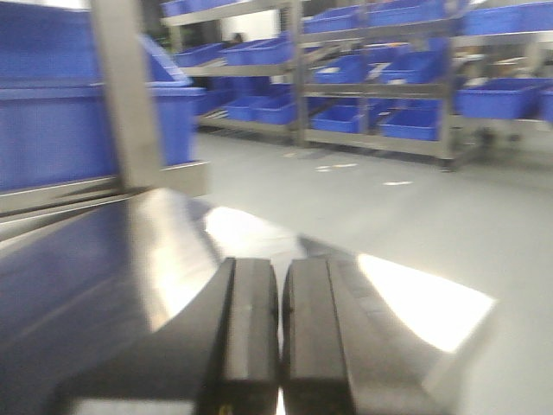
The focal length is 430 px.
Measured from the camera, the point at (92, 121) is 73.6 cm away.
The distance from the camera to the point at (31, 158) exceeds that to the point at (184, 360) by 60.8 cm.
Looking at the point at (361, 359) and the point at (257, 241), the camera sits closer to the point at (361, 359).
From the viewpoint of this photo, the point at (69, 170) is 71.4 cm away.
